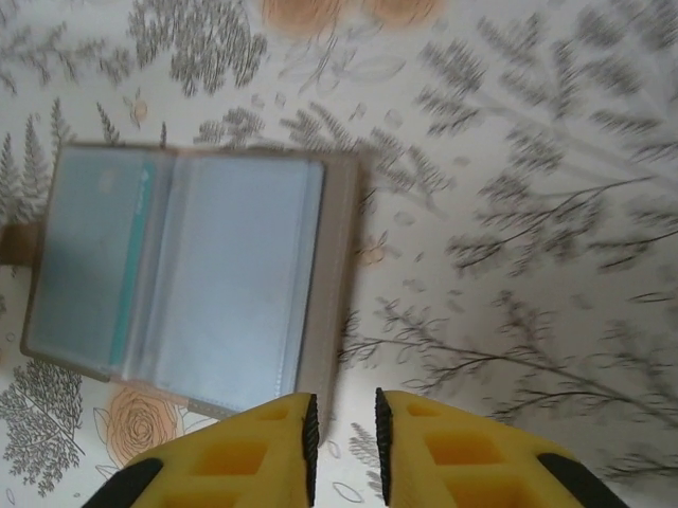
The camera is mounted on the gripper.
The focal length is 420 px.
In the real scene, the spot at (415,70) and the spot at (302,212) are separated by 6.5cm, point to point.
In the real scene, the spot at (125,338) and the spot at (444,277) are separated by 12.8cm, point to point.
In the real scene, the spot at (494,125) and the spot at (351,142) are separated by 5.0cm, point to point.
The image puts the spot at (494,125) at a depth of 13.7cm.
